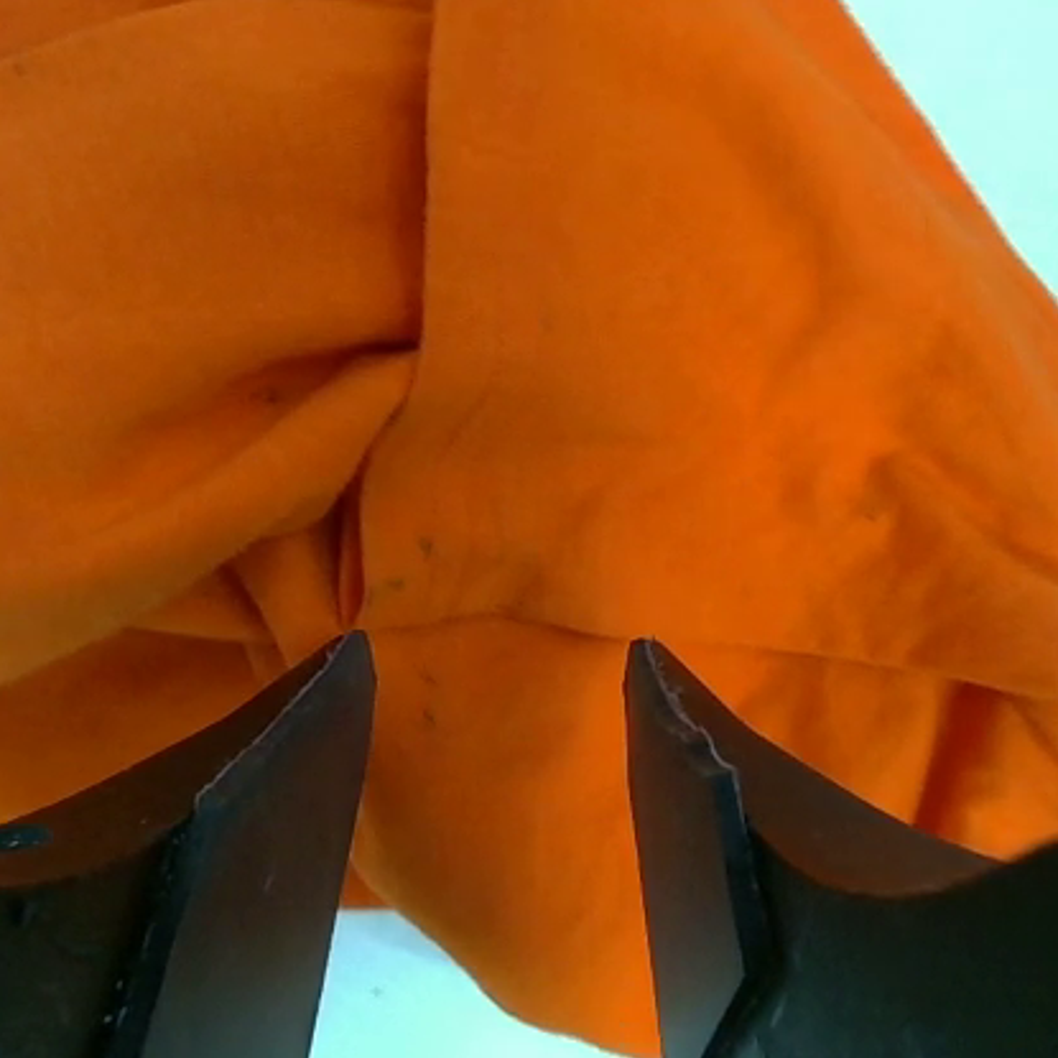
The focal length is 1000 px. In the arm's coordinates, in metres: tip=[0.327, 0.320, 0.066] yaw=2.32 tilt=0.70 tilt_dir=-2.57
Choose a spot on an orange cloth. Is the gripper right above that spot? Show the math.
Orange cloth: pixel (513, 302)
Spot straight below the gripper: (484, 629)
Offset right in the image ≈ 0.004 m
Offset up in the image ≈ 0.053 m
Image right, in the arm's axes = (cos(yaw), sin(yaw)) = (cos(2.32), sin(2.32)) = (-0.681, 0.732)
Image up, in the arm's axes = (-sin(yaw), cos(yaw)) = (-0.732, -0.681)
Move = offset right × image right + offset up × image up = 0.004 × (-0.681, 0.732) + 0.053 × (-0.732, -0.681) = (-0.042, -0.033) m
Target = tip + move = (0.327, 0.320) + (-0.042, -0.033) = (0.285, 0.287) m
Length of the move = √((-0.042)² + (-0.033)²) = 0.053 m
Lined up (within 0.02 m)? 0.053 ≥ 0.02, so no
